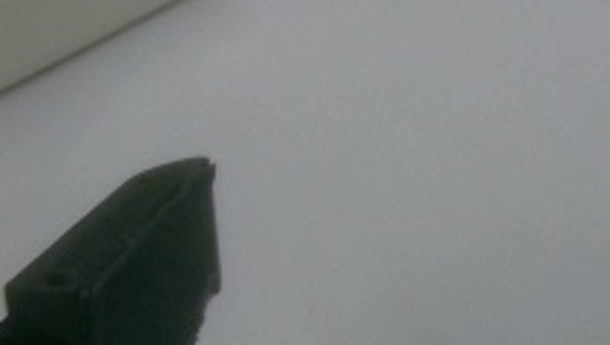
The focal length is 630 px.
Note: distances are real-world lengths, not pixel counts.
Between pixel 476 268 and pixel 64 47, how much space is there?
267 mm

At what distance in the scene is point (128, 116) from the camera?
33.1 centimetres

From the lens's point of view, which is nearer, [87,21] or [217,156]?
[217,156]

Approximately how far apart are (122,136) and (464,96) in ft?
0.550

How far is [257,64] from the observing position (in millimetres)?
345

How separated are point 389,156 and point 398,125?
2.1 cm

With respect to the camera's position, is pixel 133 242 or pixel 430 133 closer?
pixel 133 242

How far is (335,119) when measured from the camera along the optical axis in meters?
0.302

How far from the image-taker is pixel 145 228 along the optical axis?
0.074 metres

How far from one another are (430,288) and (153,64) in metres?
0.213

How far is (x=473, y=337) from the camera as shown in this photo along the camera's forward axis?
0.209m

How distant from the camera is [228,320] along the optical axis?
234mm

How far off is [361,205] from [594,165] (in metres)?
0.100

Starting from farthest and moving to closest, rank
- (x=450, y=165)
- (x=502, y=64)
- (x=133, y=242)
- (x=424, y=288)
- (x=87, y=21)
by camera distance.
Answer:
(x=87, y=21) → (x=502, y=64) → (x=450, y=165) → (x=424, y=288) → (x=133, y=242)

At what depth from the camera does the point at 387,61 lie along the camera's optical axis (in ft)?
1.074

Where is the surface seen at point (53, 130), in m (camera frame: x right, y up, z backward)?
(-0.123, 0.021, -0.333)

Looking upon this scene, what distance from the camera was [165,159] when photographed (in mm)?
303

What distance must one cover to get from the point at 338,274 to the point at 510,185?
8.1 cm

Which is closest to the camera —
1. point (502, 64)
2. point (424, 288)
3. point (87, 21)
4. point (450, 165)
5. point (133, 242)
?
point (133, 242)

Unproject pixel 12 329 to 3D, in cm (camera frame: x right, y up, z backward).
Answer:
(-2.7, -1.5, -6.5)

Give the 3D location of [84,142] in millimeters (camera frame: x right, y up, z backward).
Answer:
(-105, 15, -323)

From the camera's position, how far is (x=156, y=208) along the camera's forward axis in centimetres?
7.8

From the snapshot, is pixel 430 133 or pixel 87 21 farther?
pixel 87 21
